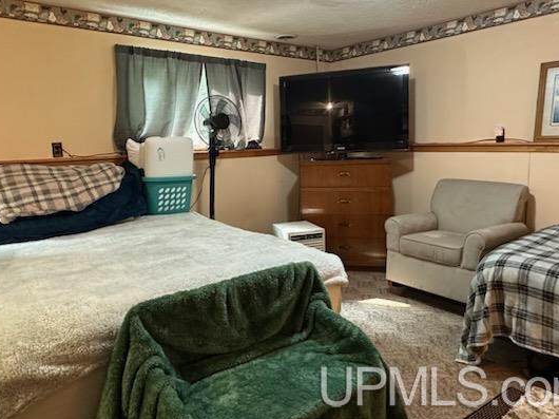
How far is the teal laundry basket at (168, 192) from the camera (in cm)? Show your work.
Endpoints: (143, 185), (193, 185)
Actual size ≈ 35.2 cm
Size in pixels = 193 - 143 = 50 px
Focal length ≈ 410 px
Distance = focal length · actual size / size in pixels = 410 · 35.2 / 50 = 288.6 cm
